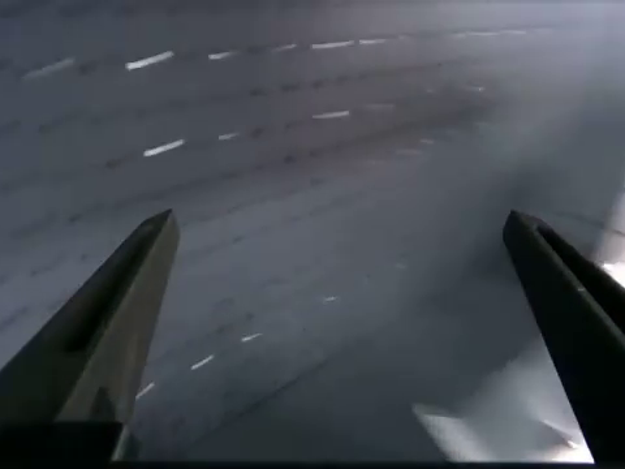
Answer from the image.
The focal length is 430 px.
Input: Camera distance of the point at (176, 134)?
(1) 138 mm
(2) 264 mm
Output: 2
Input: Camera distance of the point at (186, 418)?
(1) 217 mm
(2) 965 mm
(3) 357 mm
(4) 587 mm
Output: 3
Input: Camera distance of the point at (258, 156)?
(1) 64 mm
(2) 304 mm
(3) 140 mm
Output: 2
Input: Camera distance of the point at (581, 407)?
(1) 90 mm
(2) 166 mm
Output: 1
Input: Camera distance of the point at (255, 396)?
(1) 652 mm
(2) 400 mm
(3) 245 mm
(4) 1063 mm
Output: 2
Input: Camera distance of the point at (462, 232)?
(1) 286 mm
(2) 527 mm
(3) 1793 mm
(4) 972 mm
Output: 2
